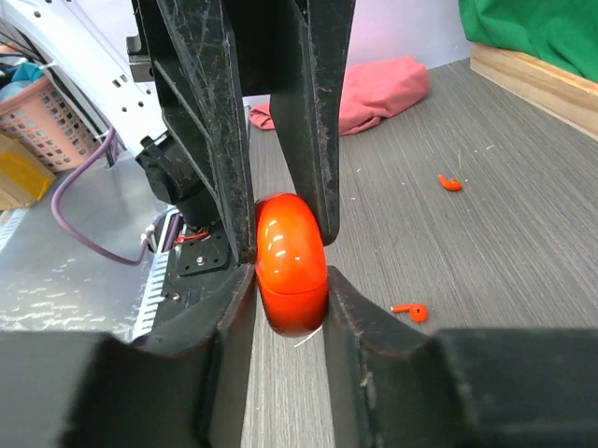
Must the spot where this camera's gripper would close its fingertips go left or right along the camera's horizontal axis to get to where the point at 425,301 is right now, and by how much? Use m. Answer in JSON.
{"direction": "right", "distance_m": 0.128}

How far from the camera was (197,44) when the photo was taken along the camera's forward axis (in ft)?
0.316

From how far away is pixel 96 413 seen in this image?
33 millimetres

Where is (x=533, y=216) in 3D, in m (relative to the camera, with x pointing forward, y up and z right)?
(0.375, 0.013, 0.248)

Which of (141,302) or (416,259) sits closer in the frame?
(416,259)

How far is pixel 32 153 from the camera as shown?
721 millimetres

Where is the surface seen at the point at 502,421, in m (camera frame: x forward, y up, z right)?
(0.029, -0.015, 0.017)

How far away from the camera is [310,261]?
10.7 cm

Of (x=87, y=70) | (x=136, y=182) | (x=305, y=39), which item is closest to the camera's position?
(x=305, y=39)

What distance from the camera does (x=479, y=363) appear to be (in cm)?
3.2

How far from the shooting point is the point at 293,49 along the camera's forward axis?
11.5 cm

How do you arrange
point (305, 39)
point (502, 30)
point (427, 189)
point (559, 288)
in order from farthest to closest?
point (502, 30)
point (427, 189)
point (559, 288)
point (305, 39)

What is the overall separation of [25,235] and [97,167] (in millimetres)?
190

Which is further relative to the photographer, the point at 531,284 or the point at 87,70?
the point at 87,70

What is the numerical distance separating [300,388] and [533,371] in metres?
0.325

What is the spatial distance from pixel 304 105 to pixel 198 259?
0.376m

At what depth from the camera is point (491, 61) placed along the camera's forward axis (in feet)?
1.751

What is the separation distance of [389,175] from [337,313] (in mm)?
414

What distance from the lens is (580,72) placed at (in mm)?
465

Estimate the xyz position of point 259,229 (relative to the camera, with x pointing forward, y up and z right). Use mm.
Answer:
(114, 0, -11)

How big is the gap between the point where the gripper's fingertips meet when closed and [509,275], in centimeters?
28.1

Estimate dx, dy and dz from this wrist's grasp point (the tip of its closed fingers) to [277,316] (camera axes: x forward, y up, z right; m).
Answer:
(-0.038, -0.009, -0.003)

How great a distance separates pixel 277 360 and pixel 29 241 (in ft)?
1.769

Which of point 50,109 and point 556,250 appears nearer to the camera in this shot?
point 556,250

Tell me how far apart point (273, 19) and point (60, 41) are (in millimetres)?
334

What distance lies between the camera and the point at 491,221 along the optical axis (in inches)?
15.22

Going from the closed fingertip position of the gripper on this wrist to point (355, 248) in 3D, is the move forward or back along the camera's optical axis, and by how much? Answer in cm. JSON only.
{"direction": "forward", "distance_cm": 26.7}
